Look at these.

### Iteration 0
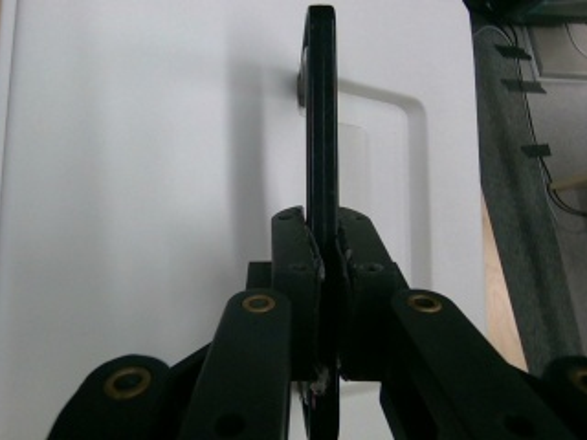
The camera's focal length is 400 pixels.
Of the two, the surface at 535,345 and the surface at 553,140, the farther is the surface at 553,140.
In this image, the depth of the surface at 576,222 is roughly 1.46 metres.
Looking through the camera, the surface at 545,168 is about 1.45 metres away.

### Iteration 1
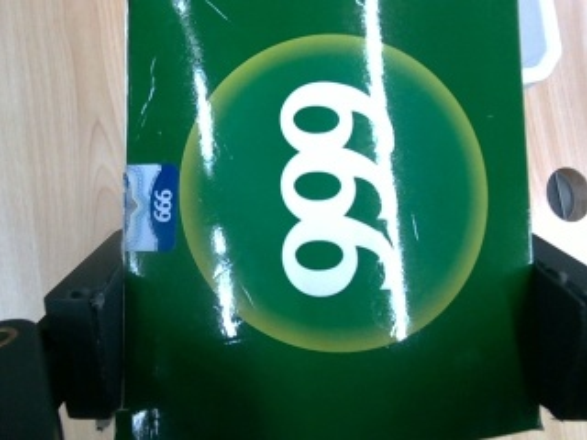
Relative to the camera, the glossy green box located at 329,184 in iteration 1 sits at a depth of 0.08 metres.
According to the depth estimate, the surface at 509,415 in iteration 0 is 0.05 metres from the camera.
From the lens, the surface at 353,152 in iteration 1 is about 0.08 metres away.
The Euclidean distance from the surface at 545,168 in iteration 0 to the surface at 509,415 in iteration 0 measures 1.68 metres.
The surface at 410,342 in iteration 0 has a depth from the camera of 0.06 metres.
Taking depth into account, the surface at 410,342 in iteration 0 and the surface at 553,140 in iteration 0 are 1.76 metres apart.
